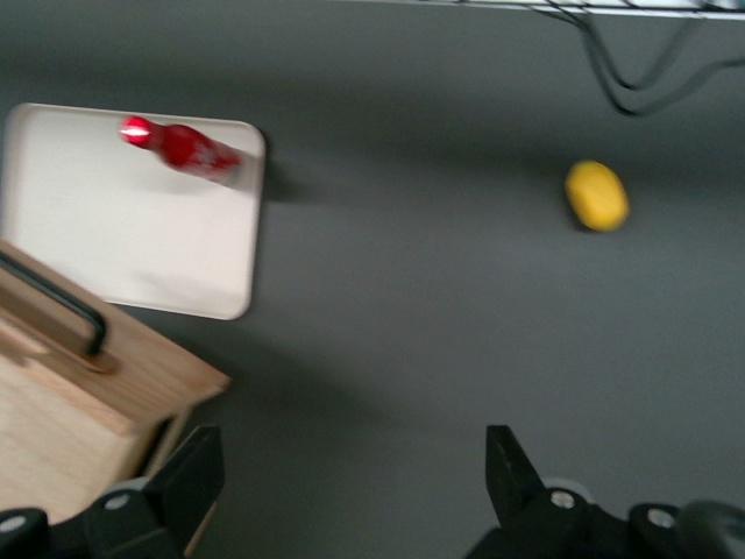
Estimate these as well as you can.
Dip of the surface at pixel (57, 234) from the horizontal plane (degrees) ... 0
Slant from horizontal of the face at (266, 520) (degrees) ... 0
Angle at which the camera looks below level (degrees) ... 82
